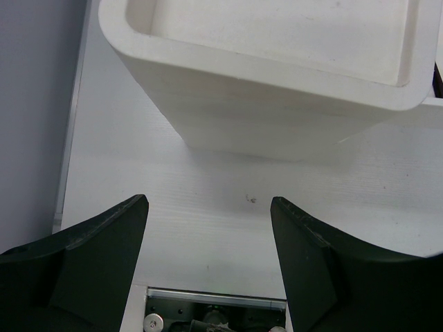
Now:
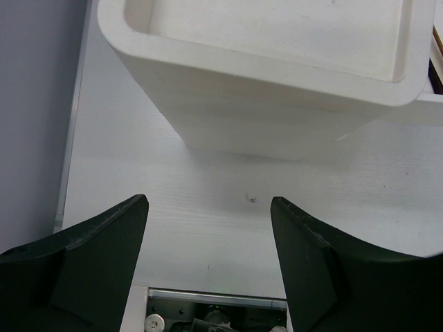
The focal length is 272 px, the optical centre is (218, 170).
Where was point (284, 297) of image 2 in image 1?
[284, 297]
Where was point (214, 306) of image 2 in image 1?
[213, 306]
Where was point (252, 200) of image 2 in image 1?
[252, 200]
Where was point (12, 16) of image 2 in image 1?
[11, 13]
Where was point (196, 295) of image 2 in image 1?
[196, 295]
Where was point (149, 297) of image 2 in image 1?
[148, 296]
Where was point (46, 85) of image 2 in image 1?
[45, 83]
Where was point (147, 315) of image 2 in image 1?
[146, 315]
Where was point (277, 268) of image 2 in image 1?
[276, 269]
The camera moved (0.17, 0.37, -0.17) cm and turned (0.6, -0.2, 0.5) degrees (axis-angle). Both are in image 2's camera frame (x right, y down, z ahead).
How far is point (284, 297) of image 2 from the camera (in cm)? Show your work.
In image 1: (284, 297)
Lens distortion: small
With the camera's turn undone = (284, 297) rotated by (-0.6, 0.2, -0.5) degrees = (286, 300)
Shift in y = 300 - 297 = 3 px, too small to triangulate
Depth ≈ 38.2 cm
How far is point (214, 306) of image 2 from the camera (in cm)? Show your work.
In image 1: (213, 306)
Lens distortion: small
With the camera's turn undone = (213, 306) rotated by (-0.6, 0.2, -0.5) degrees = (215, 310)
Shift in y = 310 - 306 = 4 px, too small to triangulate
Depth ≈ 37.8 cm
